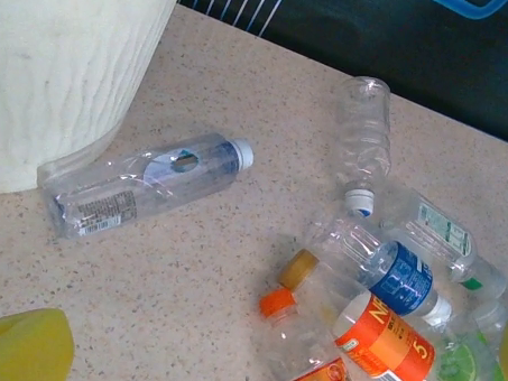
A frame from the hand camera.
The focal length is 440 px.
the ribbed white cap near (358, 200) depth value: 47 centimetres.
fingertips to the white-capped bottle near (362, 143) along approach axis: 38 centimetres.
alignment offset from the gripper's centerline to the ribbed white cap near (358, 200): Right by 8 centimetres, down by 16 centimetres.
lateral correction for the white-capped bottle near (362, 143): Right.
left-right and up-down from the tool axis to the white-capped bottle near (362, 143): Right by 8 centimetres, down by 12 centimetres.
